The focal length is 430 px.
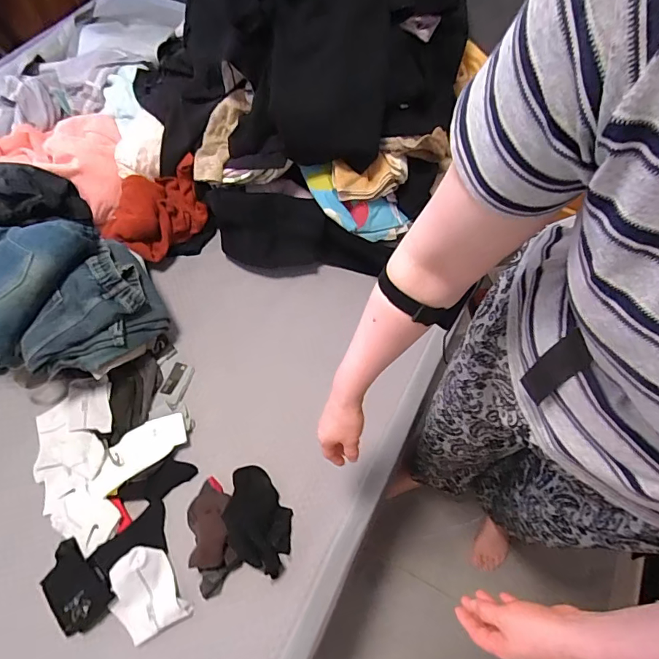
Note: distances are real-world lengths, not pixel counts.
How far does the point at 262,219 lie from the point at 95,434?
0.58m

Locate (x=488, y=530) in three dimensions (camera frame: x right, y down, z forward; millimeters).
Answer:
(449, 567, 1206)

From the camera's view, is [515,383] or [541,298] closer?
[541,298]

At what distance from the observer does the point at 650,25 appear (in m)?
0.18

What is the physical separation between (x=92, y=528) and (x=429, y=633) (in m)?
1.00

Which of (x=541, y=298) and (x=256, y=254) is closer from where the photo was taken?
(x=541, y=298)

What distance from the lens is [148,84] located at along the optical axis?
3.820 feet

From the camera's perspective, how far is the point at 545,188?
281 mm

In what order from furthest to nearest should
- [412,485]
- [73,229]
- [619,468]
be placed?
[412,485]
[73,229]
[619,468]

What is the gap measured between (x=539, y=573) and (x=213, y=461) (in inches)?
38.76

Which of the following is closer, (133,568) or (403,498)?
(133,568)

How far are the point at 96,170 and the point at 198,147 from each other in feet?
0.88

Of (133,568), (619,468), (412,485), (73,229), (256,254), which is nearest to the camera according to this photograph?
(619,468)

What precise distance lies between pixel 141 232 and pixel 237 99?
1.286ft

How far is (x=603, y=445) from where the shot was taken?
1.249 feet

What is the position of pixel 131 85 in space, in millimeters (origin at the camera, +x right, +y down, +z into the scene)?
(-537, -662, 1160)

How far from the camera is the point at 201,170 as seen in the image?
105.5 cm

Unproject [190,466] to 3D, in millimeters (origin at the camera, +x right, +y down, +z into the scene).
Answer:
(-280, 276, 864)

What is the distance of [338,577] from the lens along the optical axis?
0.77 m

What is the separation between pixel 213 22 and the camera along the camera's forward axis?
3.132 ft

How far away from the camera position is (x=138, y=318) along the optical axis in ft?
2.96

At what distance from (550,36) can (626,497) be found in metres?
0.39

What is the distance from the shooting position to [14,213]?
3.201 feet
